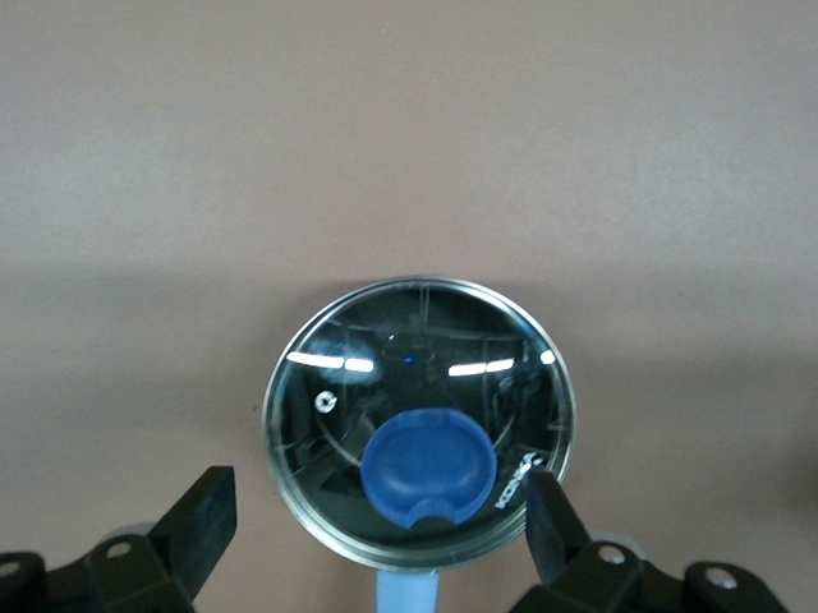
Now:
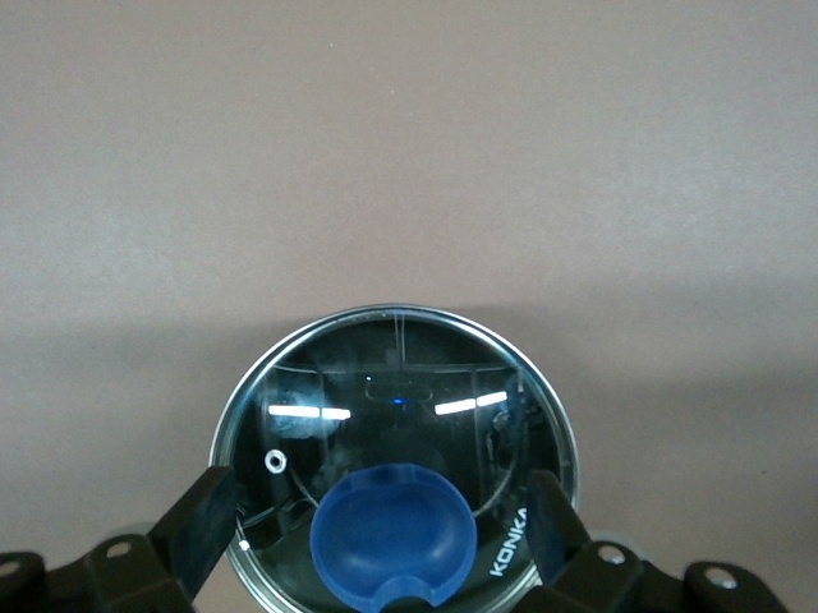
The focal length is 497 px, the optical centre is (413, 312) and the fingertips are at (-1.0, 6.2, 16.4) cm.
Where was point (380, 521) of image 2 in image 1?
[417, 454]
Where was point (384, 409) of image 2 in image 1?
[403, 366]
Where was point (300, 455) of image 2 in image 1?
[345, 398]
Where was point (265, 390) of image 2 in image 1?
[317, 341]
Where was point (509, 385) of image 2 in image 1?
[515, 354]
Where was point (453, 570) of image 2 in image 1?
[474, 495]
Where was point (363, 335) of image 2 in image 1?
[391, 300]
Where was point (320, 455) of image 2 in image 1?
[363, 399]
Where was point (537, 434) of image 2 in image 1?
[538, 396]
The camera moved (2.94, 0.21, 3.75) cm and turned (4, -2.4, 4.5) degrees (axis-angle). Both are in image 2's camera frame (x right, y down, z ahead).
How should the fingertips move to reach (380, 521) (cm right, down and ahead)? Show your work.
Match in image 1: (417, 454)
Lens distortion: small
Corrected for the turn = (417, 454) rotated by (-4, 2.4, -4.5) degrees = (451, 491)
Disparity in x = 451 - 380 = 71 px
Pixels from centre = 451 - 413 = 38 px
Depth = (focal length * move right - pixels from centre * move ahead) / disparity = (497 * 2.94 - 38 * 3.75) / 71 = (1461.18 - 142.5) / 71 = 1318.68 / 71 = 18.6 cm
Right of the camera = (x - centre x) * depth / focal length = (380 - 413) * 18.6 / 497 = -1.2 cm
Down from the camera = (y - centre y) * depth / focal length = (521 - 312) * 18.6 / 497 = 7.8 cm
Offset = (right, down, depth) - fingertips = (-1.2, 7.8, 18.6) - (-1.0, 6.2, 16.4) = (-0.2, 1.6, 2.2) cm
Would the fingertips close on that exact spot? no
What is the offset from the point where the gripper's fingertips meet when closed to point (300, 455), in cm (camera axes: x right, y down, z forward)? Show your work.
Match in image 1: (345, 398)
Lens distortion: small
Corrected for the turn = (345, 398) rotated by (-4, 2.4, -4.5) degrees = (374, 438)
Disparity in x = 374 - 300 = 74 px
Pixels from centre = 374 - 413 = -39 px
Depth = (focal length * move right - pixels from centre * move ahead) / disparity = (497 * 2.94 - (-39) * 3.75) / 74 = (1461.18 - (-146.25)) / 74 = 1607.43 / 74 = 21.7 cm
Right of the camera = (x - centre x) * depth / focal length = (300 - 413) * 21.7 / 497 = -4.9 cm
Down from the camera = (y - centre y) * depth / focal length = (455 - 312) * 21.7 / 497 = 6.2 cm
Offset = (right, down, depth) - fingertips = (-4.9, 6.2, 21.7) - (-1.0, 6.2, 16.4) = (-3.9, 0.0, 5.3) cm
Would the fingertips close on that exact spot? no
